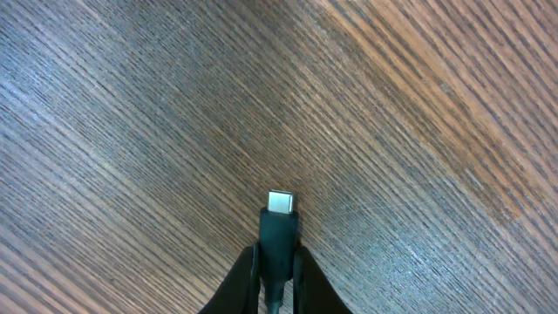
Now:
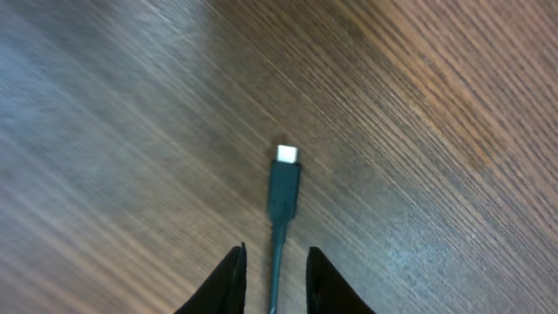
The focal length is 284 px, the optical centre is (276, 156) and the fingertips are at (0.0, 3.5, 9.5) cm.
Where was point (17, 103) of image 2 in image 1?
out of view
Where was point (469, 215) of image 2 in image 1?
[490, 277]
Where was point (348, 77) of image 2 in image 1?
[342, 105]
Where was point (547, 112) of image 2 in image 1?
out of view
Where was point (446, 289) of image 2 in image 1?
out of view
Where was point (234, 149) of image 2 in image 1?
[199, 190]
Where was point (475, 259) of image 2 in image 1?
out of view
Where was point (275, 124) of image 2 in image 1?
[249, 161]
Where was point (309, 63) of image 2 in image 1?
[292, 86]
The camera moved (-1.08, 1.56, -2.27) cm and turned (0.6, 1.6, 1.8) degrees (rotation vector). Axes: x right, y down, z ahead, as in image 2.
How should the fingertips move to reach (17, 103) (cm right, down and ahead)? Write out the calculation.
In image 1: out of view, so can't triangulate
Depth by eye ≈ 10.9 cm
Right of the camera ≈ -10.1 cm
Down from the camera ≈ -2.1 cm
From the fingertips = (right, down, depth) − fingertips = (-10.1, -2.1, 10.9) − (0.0, 3.5, 9.5) = (-10.1, -5.6, 1.4) cm
Between the fingers? no
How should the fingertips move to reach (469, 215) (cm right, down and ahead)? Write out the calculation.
In image 1: (490, 277)
Lens distortion: small
Without the rotation = (490, 277) rotated by (-0.6, -1.6, -1.8) degrees = (482, 271)
Disparity in y = 271 − 215 = 56 px
Pixels from centre = 271 − 156 = 115 px
Depth = (focal length × move down − pixels from centre × move ahead) ÷ disparity = (284 × 1.56 − 115 × (-2.27)) ÷ 56 = (443.04 − (-261.05)) ÷ 56 = 704.09 ÷ 56 = 12.6 cm
Right of the camera = (x − centre x) × depth ÷ focal length = (469 − 276) × 12.6 ÷ 284 = 8.6 cm
Down from the camera = (y − centre y) × depth ÷ focal length = (215 − 156) × 12.6 ÷ 284 = 2.6 cm
From the fingertips = (right, down, depth) − fingertips = (8.6, 2.6, 12.6) − (0.0, 3.5, 9.5) = (8.6, -0.9, 3.1) cm
Between the fingers? no
